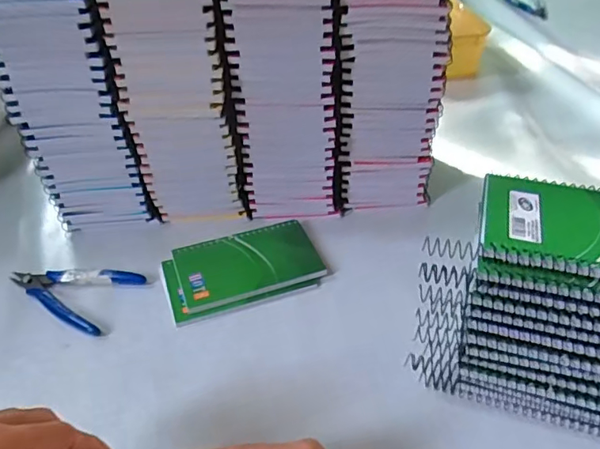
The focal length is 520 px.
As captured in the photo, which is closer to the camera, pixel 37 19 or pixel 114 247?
pixel 37 19

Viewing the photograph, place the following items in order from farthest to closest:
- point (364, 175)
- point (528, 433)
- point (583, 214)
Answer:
point (364, 175)
point (528, 433)
point (583, 214)

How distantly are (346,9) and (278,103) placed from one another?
99 mm

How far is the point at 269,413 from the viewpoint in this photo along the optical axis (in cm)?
39.3

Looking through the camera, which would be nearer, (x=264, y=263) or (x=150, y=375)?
(x=150, y=375)

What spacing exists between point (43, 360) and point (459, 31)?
0.75 meters

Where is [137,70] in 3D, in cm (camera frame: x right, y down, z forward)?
(-13.7, -12.9, 43.7)

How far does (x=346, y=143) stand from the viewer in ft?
1.69

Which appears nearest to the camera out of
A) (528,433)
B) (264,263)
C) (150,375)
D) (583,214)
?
(583,214)

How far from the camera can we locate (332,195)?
0.53 meters

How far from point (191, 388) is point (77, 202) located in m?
0.24

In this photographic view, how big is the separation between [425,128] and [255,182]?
0.17 m

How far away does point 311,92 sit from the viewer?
0.46 meters

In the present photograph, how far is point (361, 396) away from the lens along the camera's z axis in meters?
0.40

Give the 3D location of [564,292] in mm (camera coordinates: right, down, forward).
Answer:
(153, 39, 301)

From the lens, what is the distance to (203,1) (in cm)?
40.6

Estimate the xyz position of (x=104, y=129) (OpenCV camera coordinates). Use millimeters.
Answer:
(-177, -87, 473)

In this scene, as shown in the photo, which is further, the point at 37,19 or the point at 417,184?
the point at 417,184

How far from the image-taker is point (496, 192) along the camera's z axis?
1.152ft

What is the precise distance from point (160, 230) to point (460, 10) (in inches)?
23.85

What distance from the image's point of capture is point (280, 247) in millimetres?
500

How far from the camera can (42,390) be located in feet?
1.31

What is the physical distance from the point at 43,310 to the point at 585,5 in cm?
113.6
